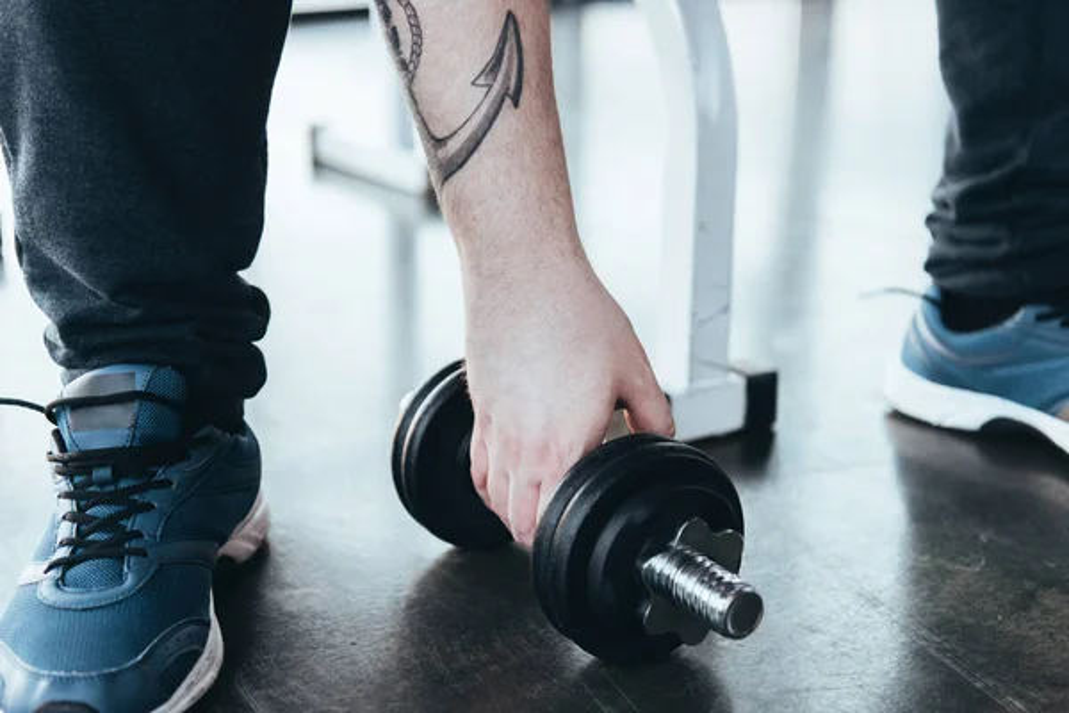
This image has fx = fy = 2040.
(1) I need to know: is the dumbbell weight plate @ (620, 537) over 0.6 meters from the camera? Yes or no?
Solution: Yes.
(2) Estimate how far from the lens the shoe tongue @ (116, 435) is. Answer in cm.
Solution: 138.8 centimeters.
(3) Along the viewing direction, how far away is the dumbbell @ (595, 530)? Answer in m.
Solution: 1.286 meters.
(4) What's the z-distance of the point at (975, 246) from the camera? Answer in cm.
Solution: 177.1 centimeters.
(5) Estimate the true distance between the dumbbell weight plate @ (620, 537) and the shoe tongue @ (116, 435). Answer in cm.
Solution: 35.8 centimeters.
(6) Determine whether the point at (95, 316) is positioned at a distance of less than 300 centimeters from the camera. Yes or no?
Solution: Yes.
